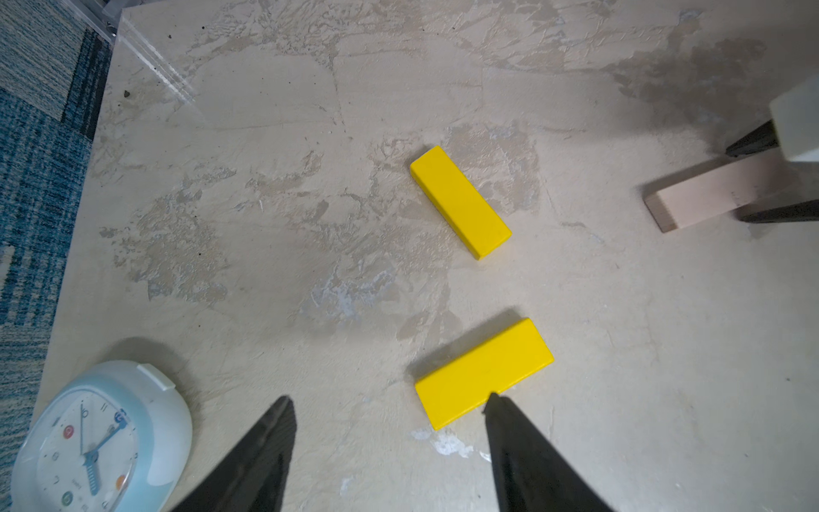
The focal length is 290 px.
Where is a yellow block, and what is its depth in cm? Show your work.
Position in the image: (510, 356)
Edge pixels: (424, 407), (542, 338)
Apparent span = √((542 − 424)² + (407 − 338)²) = 137 px
Actual span ≈ 9.0 cm
Depth = focal length × actual span / apparent span = 290 × 9.0 / 137 = 19.1 cm
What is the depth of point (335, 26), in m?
0.304
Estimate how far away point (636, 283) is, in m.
0.209
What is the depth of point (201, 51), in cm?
31.5
